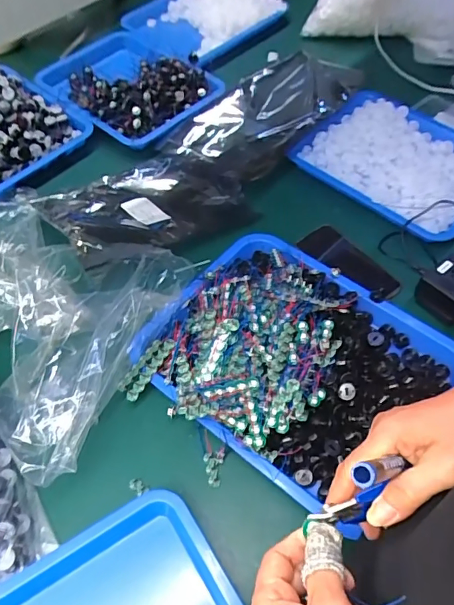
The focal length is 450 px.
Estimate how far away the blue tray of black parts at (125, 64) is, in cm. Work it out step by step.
Edges: (34, 78), (224, 91)
True size ≈ 36.9 cm
Size in pixels = sqrt((224 - 34)^2 + (91 - 78)^2) = 190 px
Distance = focal length * true size / size in pixels = 450 * 36.9 / 190 = 87.4 cm
